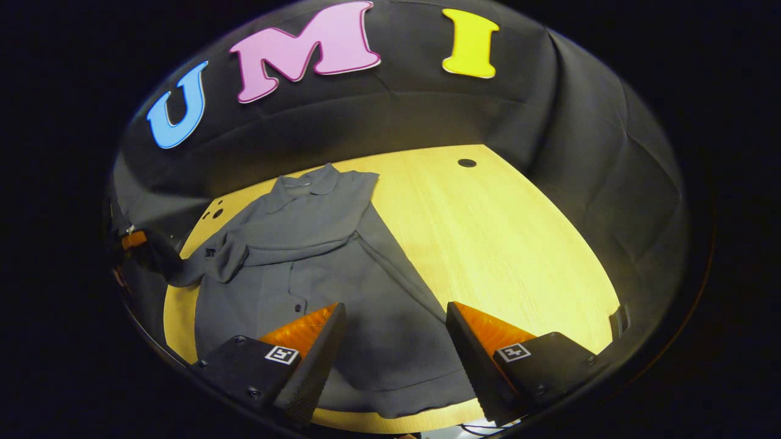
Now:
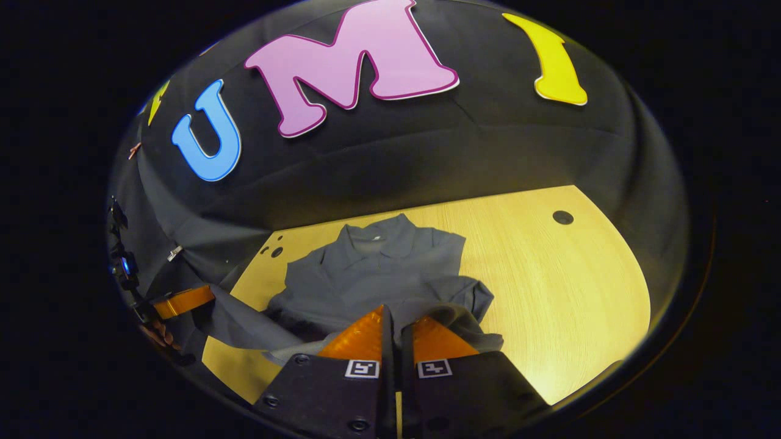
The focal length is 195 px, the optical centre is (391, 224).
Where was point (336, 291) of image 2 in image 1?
[272, 227]
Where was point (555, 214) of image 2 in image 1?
[460, 161]
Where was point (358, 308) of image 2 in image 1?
[291, 234]
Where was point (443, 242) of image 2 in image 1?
[360, 178]
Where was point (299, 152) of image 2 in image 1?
[248, 115]
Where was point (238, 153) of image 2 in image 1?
[198, 120]
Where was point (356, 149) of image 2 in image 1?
[294, 110]
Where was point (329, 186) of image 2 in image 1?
[269, 143]
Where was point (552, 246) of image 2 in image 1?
[455, 181]
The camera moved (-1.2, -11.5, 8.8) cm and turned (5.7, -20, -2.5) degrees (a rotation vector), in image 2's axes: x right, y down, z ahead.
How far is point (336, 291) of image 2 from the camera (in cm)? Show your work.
Match in image 1: (272, 227)
Lens distortion: too large to triangulate
Estimated depth ≈ 36.6 cm
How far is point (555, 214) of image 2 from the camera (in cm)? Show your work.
Match in image 1: (460, 161)
Lens distortion: too large to triangulate
Estimated depth ≈ 33.9 cm
